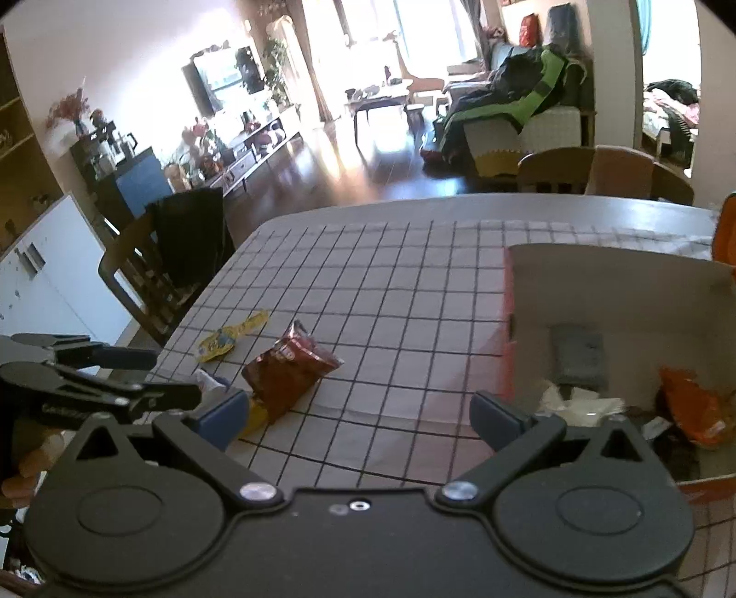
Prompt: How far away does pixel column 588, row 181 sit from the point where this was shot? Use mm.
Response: Approximately 602mm.

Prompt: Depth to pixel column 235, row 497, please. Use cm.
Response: The depth is 5.3cm.

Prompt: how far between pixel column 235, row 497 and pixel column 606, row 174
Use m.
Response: The distance is about 0.821m.

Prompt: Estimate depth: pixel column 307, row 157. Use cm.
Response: About 343.5cm.

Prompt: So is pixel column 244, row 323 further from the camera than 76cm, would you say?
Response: no

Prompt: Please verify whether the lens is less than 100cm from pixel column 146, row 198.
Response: no

